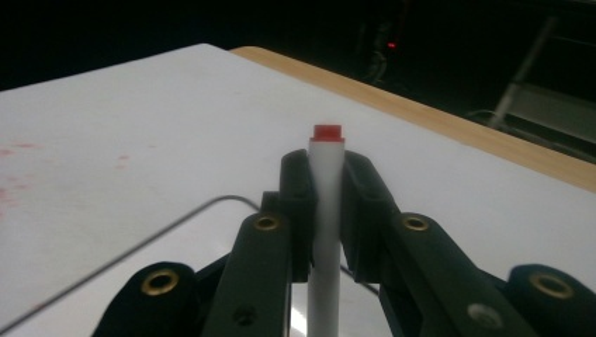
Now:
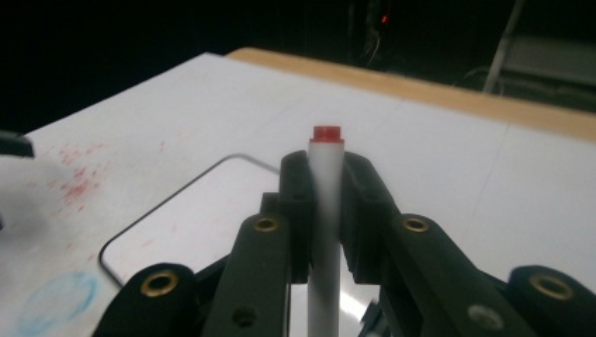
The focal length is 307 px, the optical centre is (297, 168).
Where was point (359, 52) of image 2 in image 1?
[363, 73]
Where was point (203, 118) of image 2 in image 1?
[190, 127]
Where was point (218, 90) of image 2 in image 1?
[216, 91]
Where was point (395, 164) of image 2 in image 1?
[478, 249]
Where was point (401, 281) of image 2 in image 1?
on the gripper
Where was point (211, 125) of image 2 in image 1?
[201, 140]
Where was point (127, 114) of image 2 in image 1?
[84, 104]
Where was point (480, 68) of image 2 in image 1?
[484, 110]
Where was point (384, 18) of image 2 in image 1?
[391, 45]
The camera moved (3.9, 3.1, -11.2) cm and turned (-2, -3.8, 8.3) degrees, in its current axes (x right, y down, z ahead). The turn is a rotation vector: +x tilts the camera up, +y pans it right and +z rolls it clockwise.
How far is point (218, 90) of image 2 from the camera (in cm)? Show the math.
Match in image 1: (216, 91)
Lens distortion: small
Corrected for the turn = (216, 91) rotated by (2, 3.8, -8.3) degrees = (226, 92)
Shift in x = 226 - 218 = 8 px, too small to triangulate
Estimated depth ≈ 46.1 cm
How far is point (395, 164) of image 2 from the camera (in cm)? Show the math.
Match in image 1: (478, 249)
Lens distortion: small
Corrected for the turn = (478, 249) rotated by (2, 3.8, -8.3) degrees = (515, 212)
Shift in x = 515 - 395 = 120 px
Pixels from centre = 515 - 297 = 218 px
Depth = (focal length * move right - pixels from centre * move ahead) / shift = (307 * 3.9 - 218 * (-11.2)) / 120 = (1197.3 - (-2441.6)) / 120 = 3638.9 / 120 = 30.3 cm
